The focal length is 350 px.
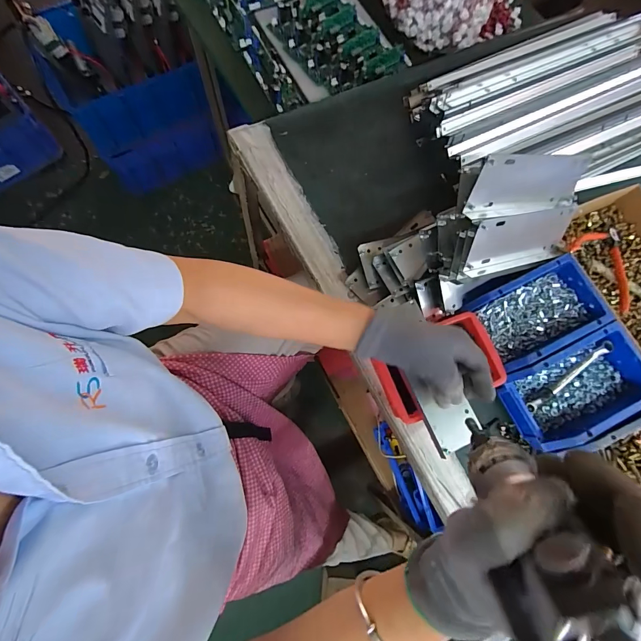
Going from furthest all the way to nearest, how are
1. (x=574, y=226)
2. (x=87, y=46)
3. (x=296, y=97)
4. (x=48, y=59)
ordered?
(x=87, y=46)
(x=48, y=59)
(x=296, y=97)
(x=574, y=226)

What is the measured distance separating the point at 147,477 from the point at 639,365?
560 millimetres

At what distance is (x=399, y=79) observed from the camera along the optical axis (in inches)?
24.24

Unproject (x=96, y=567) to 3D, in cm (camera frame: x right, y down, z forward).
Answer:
(-12.7, 14.0, 20.0)

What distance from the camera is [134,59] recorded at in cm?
120.2

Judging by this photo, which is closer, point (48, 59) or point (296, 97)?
point (296, 97)

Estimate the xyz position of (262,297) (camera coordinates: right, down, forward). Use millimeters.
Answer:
(-58, -22, 346)

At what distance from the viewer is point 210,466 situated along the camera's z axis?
0.353 metres

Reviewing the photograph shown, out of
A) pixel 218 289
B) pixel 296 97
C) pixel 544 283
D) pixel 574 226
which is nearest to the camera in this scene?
pixel 218 289

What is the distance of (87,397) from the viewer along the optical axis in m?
0.236

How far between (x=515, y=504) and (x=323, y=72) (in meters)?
0.760

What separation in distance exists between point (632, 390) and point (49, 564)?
0.600 meters

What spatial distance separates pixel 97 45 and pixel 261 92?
931mm

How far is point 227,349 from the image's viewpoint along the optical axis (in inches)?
22.99

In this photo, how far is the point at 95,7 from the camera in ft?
3.327

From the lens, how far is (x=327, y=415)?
44.49 inches

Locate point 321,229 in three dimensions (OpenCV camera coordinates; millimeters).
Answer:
(1, -137, 527)

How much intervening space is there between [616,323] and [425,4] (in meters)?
0.664

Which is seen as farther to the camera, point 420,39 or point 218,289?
point 420,39

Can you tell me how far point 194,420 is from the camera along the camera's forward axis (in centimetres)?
35.1

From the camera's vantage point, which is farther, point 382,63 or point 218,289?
point 382,63

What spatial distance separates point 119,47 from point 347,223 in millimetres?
1225

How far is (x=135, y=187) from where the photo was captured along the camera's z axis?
1.319 meters
